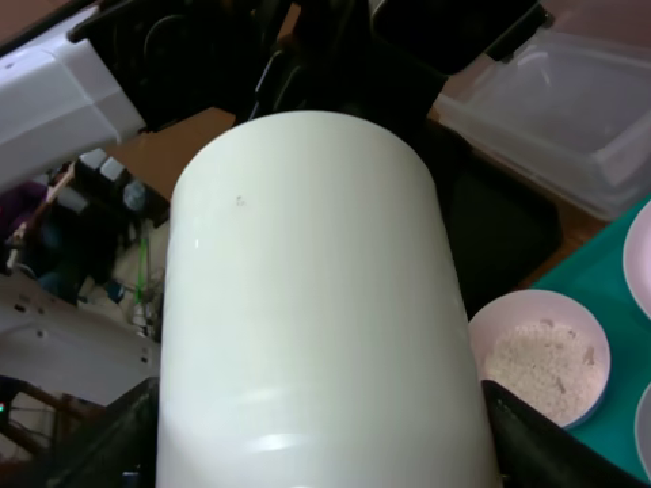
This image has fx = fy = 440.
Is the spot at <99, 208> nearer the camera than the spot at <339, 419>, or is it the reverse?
The spot at <339, 419>.
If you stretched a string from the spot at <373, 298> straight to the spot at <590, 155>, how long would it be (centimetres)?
35.8 cm.
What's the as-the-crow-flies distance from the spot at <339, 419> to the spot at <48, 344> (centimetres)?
32.4 cm.
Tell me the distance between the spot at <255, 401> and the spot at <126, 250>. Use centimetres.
308.9 cm.
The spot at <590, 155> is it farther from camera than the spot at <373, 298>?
Yes.
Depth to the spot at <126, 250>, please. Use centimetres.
287.1 cm.
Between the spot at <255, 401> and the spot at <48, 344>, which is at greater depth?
The spot at <48, 344>.
